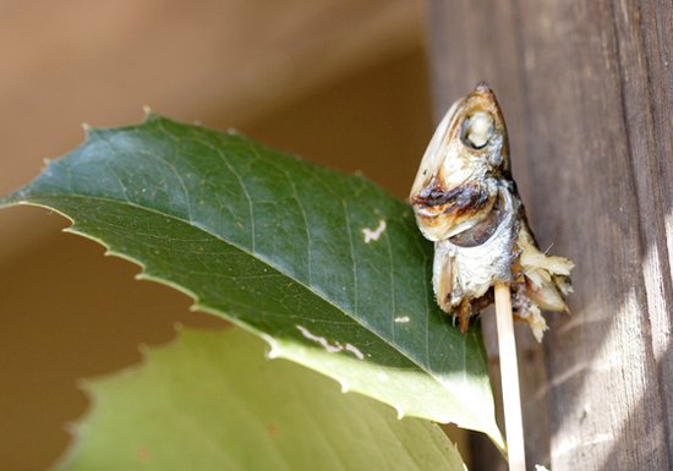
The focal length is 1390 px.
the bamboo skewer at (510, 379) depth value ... 223 mm.
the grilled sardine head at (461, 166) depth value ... 224 mm.
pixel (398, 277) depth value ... 243 mm.
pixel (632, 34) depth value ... 224 mm.
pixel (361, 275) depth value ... 240 mm.
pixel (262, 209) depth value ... 244 mm.
